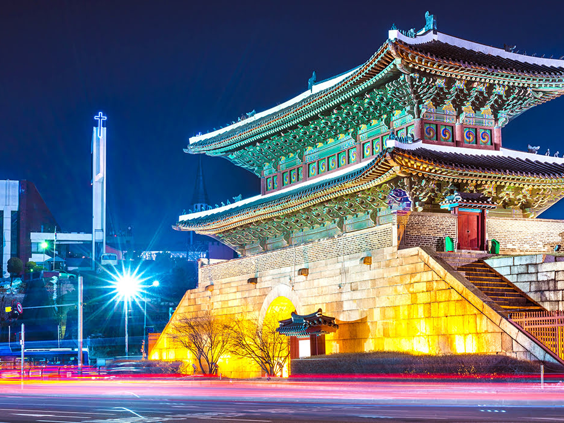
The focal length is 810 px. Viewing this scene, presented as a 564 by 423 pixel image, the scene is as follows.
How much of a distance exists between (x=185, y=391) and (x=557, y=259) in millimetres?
12675

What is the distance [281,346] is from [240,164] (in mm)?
12659

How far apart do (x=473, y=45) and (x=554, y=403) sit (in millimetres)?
19404

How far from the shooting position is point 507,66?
31.3 m

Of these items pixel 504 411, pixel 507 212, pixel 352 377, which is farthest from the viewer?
pixel 507 212

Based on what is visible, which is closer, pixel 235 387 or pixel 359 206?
pixel 235 387

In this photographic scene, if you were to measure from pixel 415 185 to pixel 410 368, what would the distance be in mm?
7421

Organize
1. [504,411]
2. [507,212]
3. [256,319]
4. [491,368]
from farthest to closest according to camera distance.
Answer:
[256,319] → [507,212] → [491,368] → [504,411]

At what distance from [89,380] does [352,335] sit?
36.7 ft

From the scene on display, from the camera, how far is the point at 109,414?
17.4m

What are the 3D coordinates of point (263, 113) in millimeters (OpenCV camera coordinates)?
(-955, -5022, 41538)

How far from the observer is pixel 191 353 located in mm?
42561

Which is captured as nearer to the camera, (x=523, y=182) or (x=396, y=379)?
(x=396, y=379)

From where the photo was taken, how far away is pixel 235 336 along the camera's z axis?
126 ft

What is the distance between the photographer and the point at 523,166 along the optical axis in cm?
3063

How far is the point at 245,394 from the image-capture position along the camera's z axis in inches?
928

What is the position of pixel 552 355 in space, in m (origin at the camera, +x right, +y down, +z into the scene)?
(7.13, 3.79, 21.16)

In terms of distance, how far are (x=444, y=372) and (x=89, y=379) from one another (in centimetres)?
1682

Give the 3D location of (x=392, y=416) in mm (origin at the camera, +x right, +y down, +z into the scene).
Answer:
(2057, 3815, 15103)

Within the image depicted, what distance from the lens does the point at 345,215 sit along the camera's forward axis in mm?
34858

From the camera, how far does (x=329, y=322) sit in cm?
3106

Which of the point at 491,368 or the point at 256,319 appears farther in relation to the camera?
the point at 256,319

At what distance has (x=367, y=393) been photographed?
2183cm
